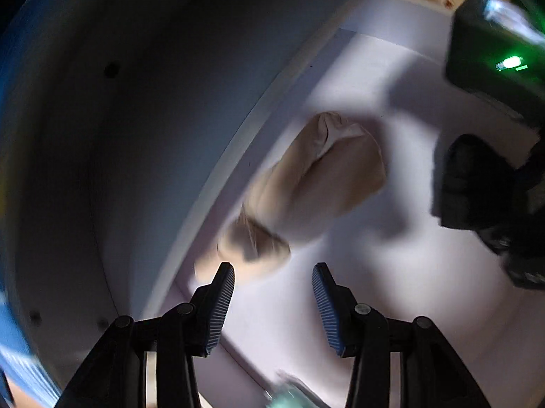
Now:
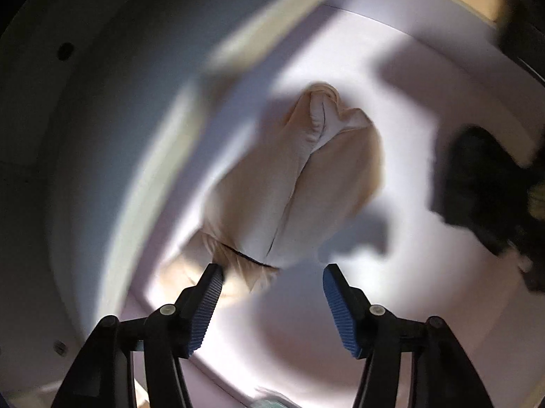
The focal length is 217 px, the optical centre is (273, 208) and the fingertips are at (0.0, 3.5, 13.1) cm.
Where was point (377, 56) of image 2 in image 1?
[389, 76]
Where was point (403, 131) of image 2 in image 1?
[408, 145]
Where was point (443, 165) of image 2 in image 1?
[441, 172]
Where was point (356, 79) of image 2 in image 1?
[369, 99]
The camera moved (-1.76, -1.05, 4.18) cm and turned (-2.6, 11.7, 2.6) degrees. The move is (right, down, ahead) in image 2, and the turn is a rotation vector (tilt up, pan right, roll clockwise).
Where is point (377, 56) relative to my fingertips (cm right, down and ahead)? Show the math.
Match in image 1: (389, 76)
Lens distortion: large, but it has little effect on this depth
Corrected for the turn = (389, 76) rotated by (2.6, -11.7, -2.6) degrees = (334, 69)
Disparity in x = 334 - 377 = -43 px
Pixels from centre = 334 - 273 = 61 px
Depth = (focal length * move right - pixels from centre * move ahead) / disparity = (217 * (-1.76) - 61 * 4.18) / (-43) = (-381.92 - 254.98) / (-43) = -636.9 / (-43) = 14.8 cm
Right of the camera ~ 9.8 cm
Down from the camera ~ -14.4 cm
Offset = (right, down, depth) - fingertips = (9.8, -14.4, 14.8) - (0.0, 3.5, 13.1) = (9.8, -17.9, 1.7) cm
Would the fingertips close on that exact spot? no
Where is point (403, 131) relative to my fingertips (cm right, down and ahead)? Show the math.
Match in image 1: (408, 145)
Lens distortion: large, but it has little effect on this depth
Corrected for the turn = (408, 145) rotated by (2.6, -11.7, -2.6) degrees = (351, 136)
Disparity in x = 351 - 403 = -52 px
Pixels from centre = 351 - 273 = 78 px
Depth = (focal length * move right - pixels from centre * move ahead) / disparity = (217 * (-1.76) - 78 * 4.18) / (-52) = (-381.92 - 326.04) / (-52) = -707.96 / (-52) = 13.6 cm
Right of the camera ~ 10.0 cm
Down from the camera ~ -5.9 cm
Offset = (right, down, depth) - fingertips = (10.0, -5.9, 13.6) - (0.0, 3.5, 13.1) = (10.0, -9.4, 0.5) cm
Would the fingertips close on that exact spot? no
